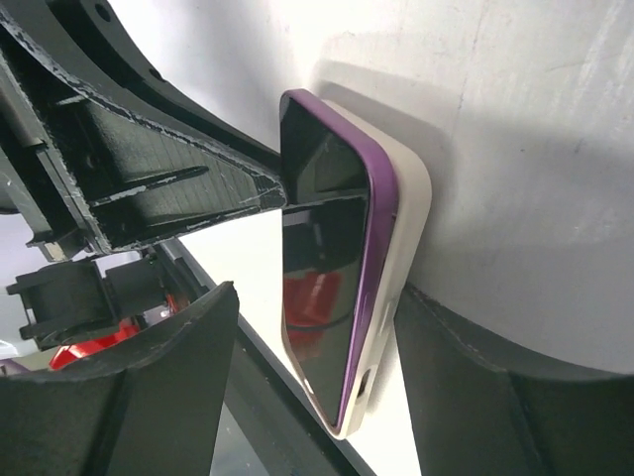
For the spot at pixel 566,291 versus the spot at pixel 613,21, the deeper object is the spot at pixel 566,291.
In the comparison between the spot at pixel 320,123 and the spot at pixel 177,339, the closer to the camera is the spot at pixel 177,339.
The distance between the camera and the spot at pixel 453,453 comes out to 84 mm.
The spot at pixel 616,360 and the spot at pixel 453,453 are 48 mm apart.
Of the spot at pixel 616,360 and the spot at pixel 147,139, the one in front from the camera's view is the spot at pixel 616,360.
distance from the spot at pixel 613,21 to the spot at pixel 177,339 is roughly 114 mm
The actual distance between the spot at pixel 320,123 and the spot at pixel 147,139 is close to 72 mm.
